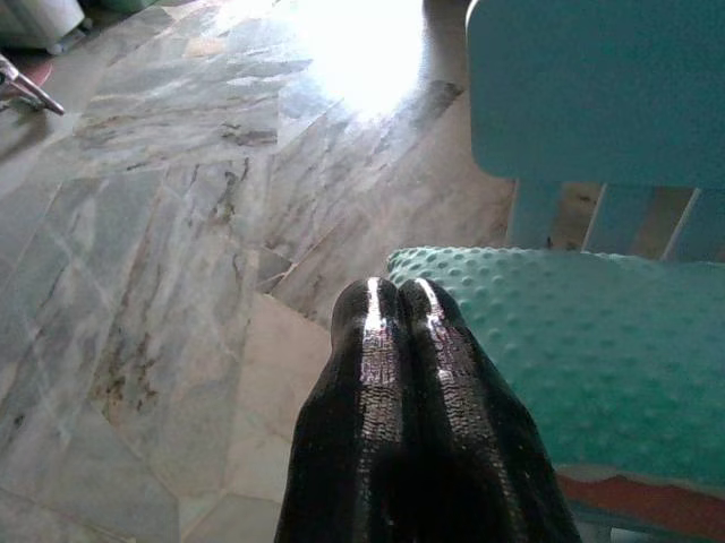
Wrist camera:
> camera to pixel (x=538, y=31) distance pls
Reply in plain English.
Pixel (x=538, y=31) sits 15.7 in from the camera.
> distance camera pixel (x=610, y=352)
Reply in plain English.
The estimated depth of pixel (x=610, y=352) from the camera is 14.4 in.
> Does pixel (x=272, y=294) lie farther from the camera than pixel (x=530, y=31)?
Yes.
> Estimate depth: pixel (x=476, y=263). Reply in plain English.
Along the camera's viewing axis, pixel (x=476, y=263) is 18.1 in out.
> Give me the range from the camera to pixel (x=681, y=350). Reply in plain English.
Judging by eye, pixel (x=681, y=350) is 14.1 in from the camera.
